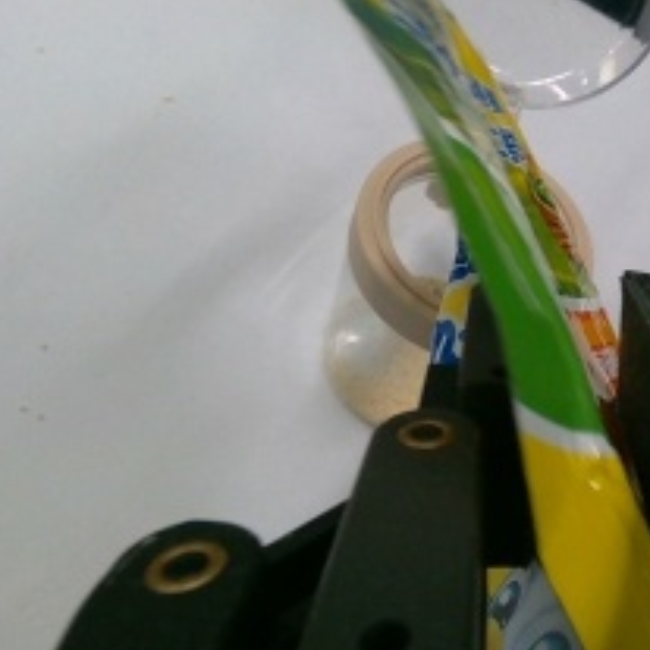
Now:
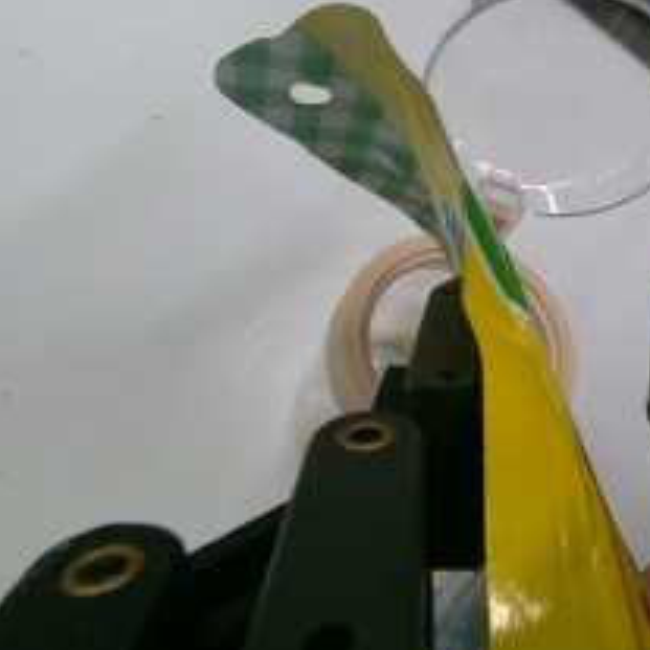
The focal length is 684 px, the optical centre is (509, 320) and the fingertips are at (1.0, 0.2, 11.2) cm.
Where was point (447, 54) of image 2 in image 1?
out of view
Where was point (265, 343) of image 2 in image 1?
[289, 290]
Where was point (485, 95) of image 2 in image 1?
out of view
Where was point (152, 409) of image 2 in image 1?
[187, 355]
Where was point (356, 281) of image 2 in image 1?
[363, 193]
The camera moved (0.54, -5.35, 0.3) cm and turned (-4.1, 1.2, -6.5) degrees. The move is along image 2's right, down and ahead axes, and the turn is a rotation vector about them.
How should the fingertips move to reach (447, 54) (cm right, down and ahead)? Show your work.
Same point in image 1: out of view, so can't triangulate
Depth ≈ 18.8 cm
Right of the camera = (x − centre x) × depth / focal length = (447 − 509) × 18.8 / 684 = -1.7 cm
Down from the camera = (y − centre y) × depth / focal length = (54 − 320) × 18.8 / 684 = -7.3 cm
From the fingertips = (right, down, depth) − fingertips = (-1.7, -7.3, 18.8) − (1.0, 0.2, 11.2) = (-2.7, -7.5, 7.6) cm
Between the fingers? no
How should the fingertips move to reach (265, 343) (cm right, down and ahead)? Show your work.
Same point in image 1: (289, 290)
Lens distortion: small
Without the rotation = (289, 290) rotated by (4.1, -1.2, 6.5) degrees = (279, 214)
Parallax in y = 214 − 343 = -129 px
Pixels from centre = 214 − 320 = -106 px
Depth = (focal length × move down − pixels from centre × move ahead) / parallax = (684 × (-5.35) − (-106) × 0.3) / (-129) = (-3659.4 − (-31.8)) / (-129) = -3627.6 / (-129) = 28.1 cm
Right of the camera = (x − centre x) × depth / focal length = (265 − 509) × 28.1 / 684 = -10.0 cm
Down from the camera = (y − centre y) × depth / focal length = (343 − 320) × 28.1 / 684 = 0.9 cm
From the fingertips = (right, down, depth) − fingertips = (-10.0, 0.9, 28.1) − (1.0, 0.2, 11.2) = (-11.0, 0.7, 16.9) cm
Between the fingers? no
